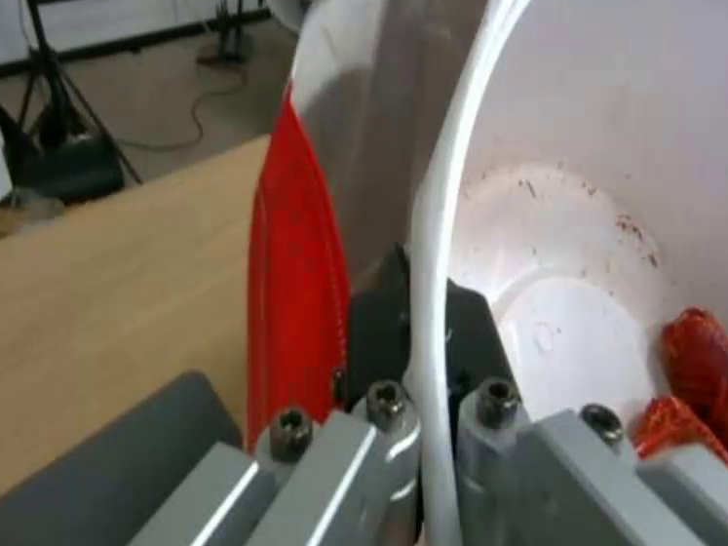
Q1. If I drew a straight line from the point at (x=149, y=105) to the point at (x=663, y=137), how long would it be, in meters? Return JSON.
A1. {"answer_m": 2.49}

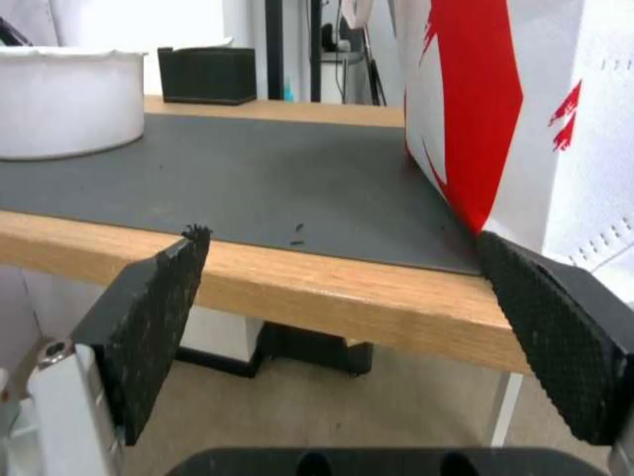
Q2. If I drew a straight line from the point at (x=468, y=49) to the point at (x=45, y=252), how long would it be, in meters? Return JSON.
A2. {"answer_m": 0.35}

